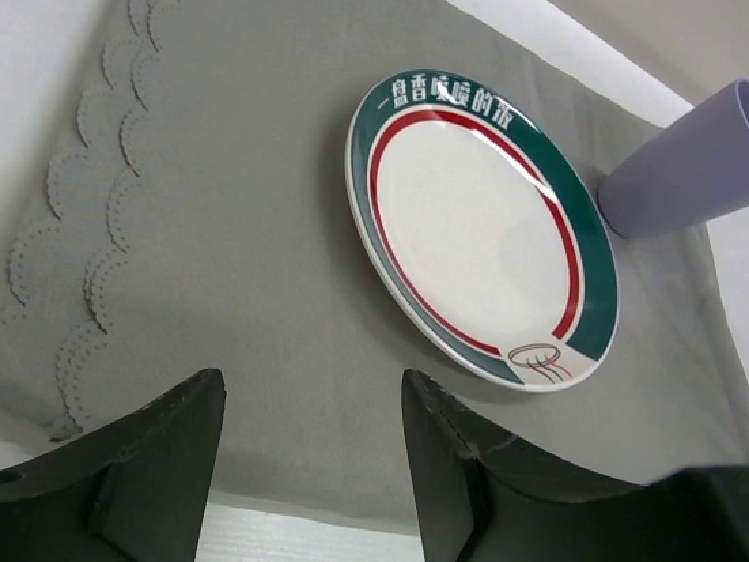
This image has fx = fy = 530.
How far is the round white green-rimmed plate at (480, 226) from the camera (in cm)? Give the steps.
True size ≈ 19.6 cm
Edges: (377, 84), (585, 375)
Size in the image = √((585 - 377)² + (375 - 84)²) = 358 px
Depth = focal length × true size / size in the image = 530 × 19.6 / 358 = 29.0 cm
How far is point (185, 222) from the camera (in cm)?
22.0
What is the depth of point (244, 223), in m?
0.24
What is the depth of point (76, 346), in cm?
17.8
